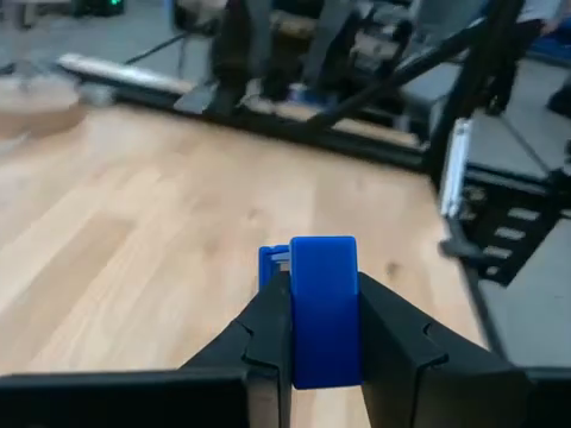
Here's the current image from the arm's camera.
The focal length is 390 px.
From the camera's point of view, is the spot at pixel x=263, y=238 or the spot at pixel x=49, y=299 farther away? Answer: The spot at pixel x=263, y=238.
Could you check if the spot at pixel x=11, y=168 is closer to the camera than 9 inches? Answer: No.
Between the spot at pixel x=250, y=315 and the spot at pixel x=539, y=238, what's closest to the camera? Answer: The spot at pixel x=250, y=315.
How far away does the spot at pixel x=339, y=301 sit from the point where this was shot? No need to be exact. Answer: About 3 inches.
